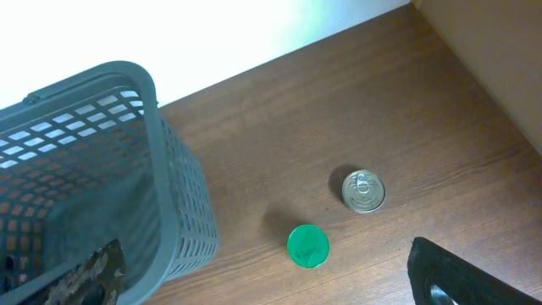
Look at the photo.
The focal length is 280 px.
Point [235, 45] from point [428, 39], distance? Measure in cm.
43.8cm
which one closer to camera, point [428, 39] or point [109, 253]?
Point [109, 253]
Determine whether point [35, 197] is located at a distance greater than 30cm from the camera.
Yes
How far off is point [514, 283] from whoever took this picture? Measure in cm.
43.2cm
